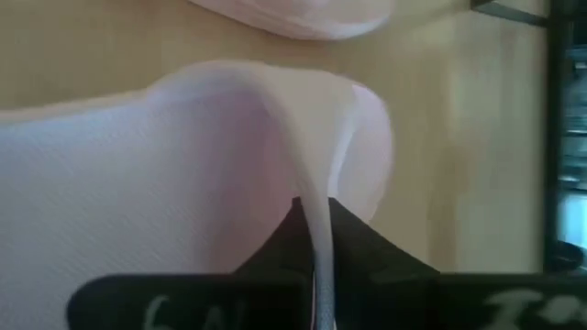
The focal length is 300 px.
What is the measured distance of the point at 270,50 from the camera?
145 millimetres

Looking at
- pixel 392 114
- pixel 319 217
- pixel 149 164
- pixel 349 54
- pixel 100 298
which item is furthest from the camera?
pixel 392 114

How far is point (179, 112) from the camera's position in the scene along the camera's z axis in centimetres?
12.1

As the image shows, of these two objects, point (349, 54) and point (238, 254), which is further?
point (349, 54)

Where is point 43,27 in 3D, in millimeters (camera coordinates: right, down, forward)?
(-79, -44, 94)

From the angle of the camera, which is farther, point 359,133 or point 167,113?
point 359,133

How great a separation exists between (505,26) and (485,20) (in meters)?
0.05

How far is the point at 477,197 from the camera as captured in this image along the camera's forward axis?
0.979ft

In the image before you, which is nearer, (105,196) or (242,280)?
(242,280)

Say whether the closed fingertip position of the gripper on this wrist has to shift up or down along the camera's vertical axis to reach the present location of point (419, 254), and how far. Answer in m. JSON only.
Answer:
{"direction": "down", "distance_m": 0.052}

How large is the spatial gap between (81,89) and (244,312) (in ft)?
0.34

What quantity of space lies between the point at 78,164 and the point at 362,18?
164 millimetres

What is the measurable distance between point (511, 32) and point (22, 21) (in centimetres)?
41.9

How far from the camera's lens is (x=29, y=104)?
93 mm

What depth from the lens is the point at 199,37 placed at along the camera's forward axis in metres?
0.12

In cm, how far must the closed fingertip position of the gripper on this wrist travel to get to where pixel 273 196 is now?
4.3

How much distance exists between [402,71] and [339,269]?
17.6 centimetres

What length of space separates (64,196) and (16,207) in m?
0.01

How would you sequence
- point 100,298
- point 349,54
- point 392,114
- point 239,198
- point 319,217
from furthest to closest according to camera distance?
point 392,114 → point 349,54 → point 239,198 → point 319,217 → point 100,298

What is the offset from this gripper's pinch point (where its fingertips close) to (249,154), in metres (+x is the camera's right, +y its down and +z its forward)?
(-0.031, -0.024, 0.030)

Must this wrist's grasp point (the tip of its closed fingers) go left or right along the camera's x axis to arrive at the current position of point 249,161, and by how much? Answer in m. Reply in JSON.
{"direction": "left", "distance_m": 0.031}

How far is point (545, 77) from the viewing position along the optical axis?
41.1cm

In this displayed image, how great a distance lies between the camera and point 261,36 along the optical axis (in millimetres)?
142

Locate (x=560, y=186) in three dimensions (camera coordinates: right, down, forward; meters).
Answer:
(0.401, 0.031, 0.441)

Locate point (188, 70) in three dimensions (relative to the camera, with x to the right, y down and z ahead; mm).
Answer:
(-43, -39, 121)

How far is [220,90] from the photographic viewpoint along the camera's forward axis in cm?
13.0

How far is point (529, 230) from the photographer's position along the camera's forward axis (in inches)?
15.94
